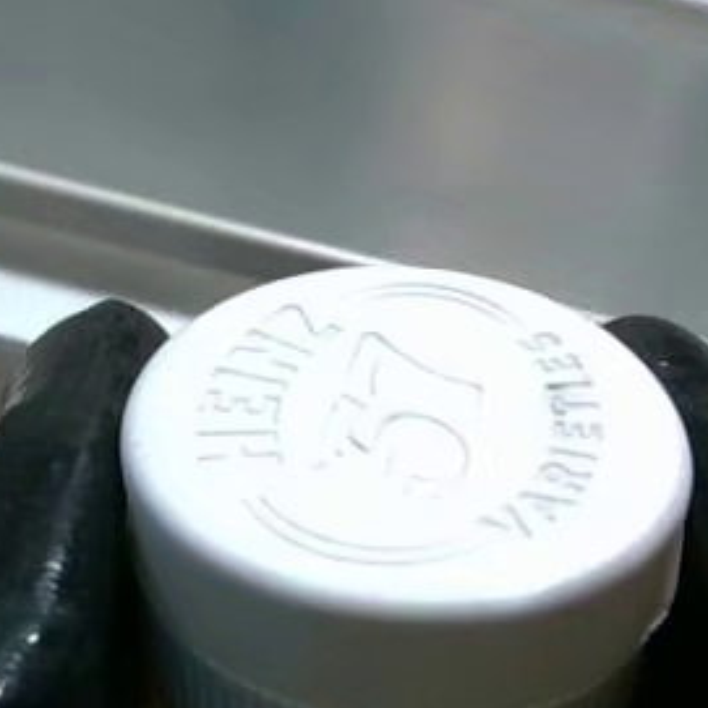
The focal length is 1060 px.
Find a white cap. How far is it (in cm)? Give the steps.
Position in the image: (411, 482)
Edges: (137, 543), (677, 543)
Span in the image = 677 - 137 = 540 px
True span ≈ 3.2 cm
Distance = focal length * true span / span in the image = 1060 * 3.2 / 540 = 6.3 cm
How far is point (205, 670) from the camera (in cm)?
6.4
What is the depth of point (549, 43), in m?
0.303
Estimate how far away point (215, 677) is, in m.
0.063
